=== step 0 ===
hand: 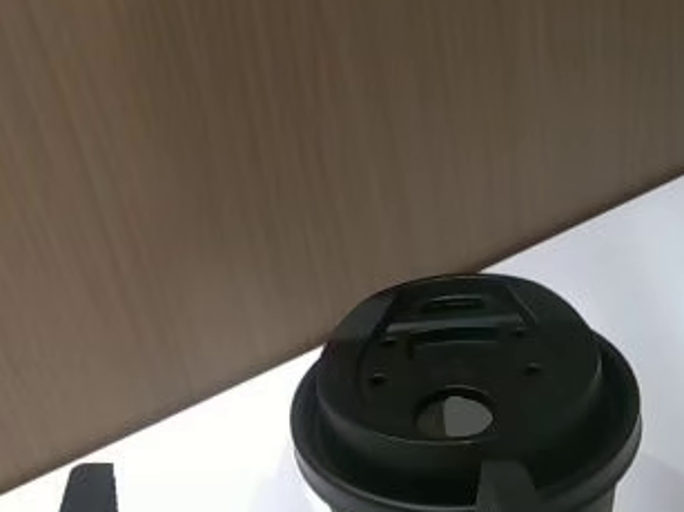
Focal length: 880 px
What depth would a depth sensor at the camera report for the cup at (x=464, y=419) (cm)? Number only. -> 20.9
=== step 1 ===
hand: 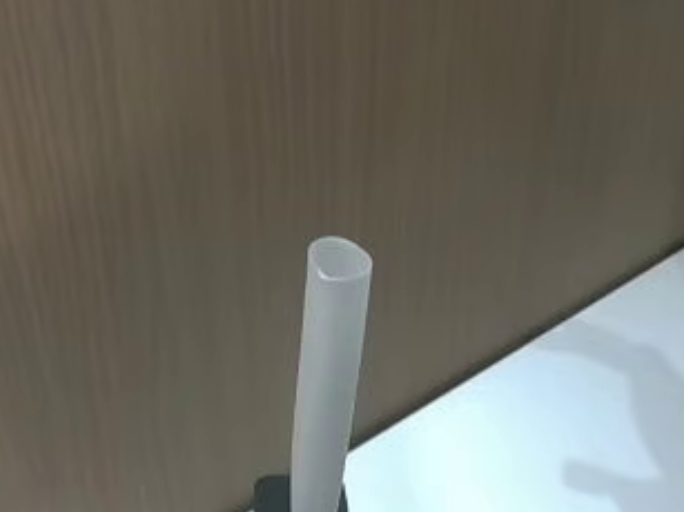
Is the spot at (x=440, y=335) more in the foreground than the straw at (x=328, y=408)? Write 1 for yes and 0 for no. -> 0
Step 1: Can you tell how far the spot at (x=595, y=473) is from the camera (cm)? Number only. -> 52.6
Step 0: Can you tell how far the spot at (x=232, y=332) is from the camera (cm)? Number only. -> 41.5
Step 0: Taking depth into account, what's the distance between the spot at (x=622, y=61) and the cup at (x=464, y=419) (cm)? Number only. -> 33.4
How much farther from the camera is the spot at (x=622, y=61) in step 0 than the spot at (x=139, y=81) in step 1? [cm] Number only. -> 14.7
